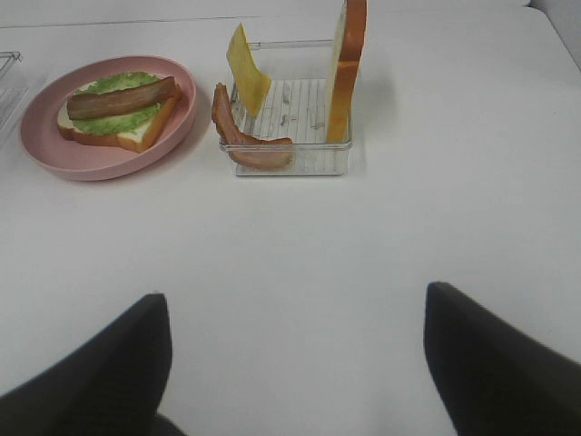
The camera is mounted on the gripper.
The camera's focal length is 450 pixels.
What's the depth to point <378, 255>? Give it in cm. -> 40.7
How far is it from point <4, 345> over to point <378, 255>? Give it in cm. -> 32.2
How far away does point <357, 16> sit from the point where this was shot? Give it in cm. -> 41.3
